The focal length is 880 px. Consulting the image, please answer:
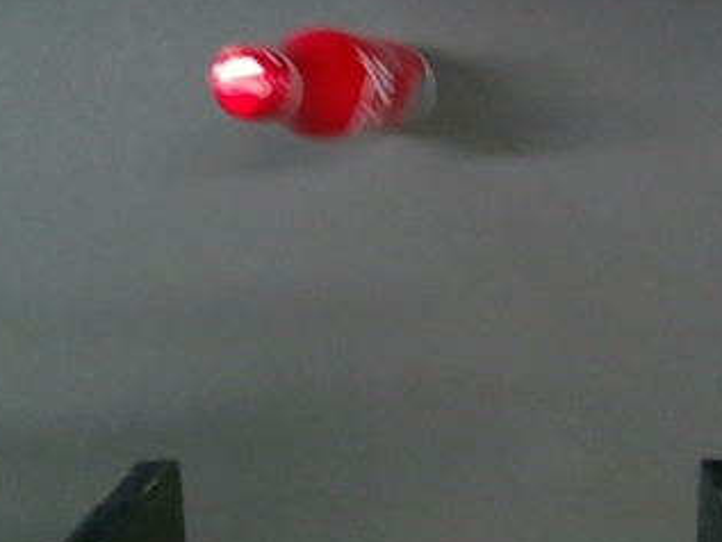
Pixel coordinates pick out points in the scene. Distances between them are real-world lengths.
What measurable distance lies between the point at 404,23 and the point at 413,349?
0.191 m

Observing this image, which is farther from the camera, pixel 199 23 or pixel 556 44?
pixel 199 23

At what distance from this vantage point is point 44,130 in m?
0.579

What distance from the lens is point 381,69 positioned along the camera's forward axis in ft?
1.338

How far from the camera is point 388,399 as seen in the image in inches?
21.23

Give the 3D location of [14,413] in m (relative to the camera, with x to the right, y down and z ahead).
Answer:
(-0.223, 0.091, 0.623)

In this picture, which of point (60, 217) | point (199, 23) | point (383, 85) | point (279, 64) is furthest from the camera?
point (60, 217)

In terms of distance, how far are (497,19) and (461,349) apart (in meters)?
0.192

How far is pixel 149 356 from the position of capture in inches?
23.03

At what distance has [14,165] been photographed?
59.1 centimetres

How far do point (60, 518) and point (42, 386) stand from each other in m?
0.089

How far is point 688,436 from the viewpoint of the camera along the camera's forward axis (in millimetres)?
486

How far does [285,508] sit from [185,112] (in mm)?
252

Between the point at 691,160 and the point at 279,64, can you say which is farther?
the point at 691,160

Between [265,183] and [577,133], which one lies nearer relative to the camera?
[577,133]

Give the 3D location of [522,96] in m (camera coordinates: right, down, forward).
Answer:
(0.091, -0.098, 0.481)

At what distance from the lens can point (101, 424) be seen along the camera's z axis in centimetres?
60.4

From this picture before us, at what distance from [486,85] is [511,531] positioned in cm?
26.3

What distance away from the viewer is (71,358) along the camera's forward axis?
60.3cm

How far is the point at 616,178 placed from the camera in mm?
473

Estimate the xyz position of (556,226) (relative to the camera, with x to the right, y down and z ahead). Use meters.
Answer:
(0.111, -0.025, 0.488)

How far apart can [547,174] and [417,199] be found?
7.7cm

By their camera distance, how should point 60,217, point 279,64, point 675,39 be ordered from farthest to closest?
1. point 60,217
2. point 675,39
3. point 279,64
